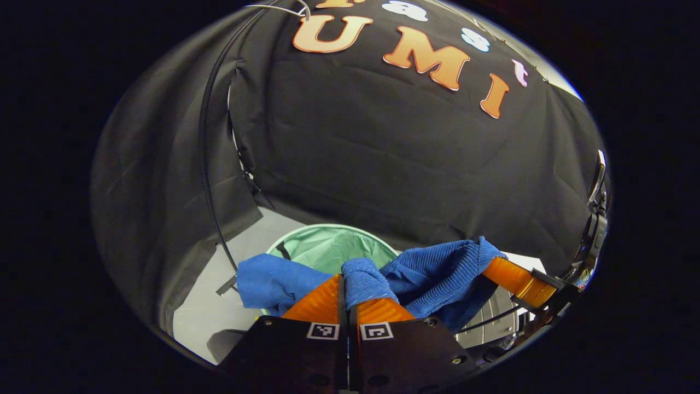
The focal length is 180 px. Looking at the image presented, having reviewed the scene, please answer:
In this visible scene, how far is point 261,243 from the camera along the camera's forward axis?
0.810m

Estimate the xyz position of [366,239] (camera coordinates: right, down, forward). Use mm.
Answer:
(47, 123, 455)

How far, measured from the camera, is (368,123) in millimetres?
654

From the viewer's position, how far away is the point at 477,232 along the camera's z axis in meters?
0.854

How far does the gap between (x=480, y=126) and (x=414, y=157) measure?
366mm

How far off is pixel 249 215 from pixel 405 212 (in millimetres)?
871

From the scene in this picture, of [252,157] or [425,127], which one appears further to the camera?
[252,157]

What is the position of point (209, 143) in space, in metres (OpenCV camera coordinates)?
(-0.616, -0.282, 0.546)

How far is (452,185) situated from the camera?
0.743 m

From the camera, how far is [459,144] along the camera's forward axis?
0.618 meters

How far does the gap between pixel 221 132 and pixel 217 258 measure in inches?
26.39

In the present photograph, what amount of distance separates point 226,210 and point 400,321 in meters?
0.939

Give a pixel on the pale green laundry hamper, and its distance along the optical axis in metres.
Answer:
(328, 246), 0.469 metres

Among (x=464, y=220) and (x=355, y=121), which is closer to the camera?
(x=355, y=121)

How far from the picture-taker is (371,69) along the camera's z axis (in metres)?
0.493

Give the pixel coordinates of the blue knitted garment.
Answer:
[438,273]

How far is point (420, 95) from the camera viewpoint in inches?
21.11

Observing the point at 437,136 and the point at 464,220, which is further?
the point at 464,220

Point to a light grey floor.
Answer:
(202, 323)

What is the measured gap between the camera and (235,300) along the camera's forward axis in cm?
50.5
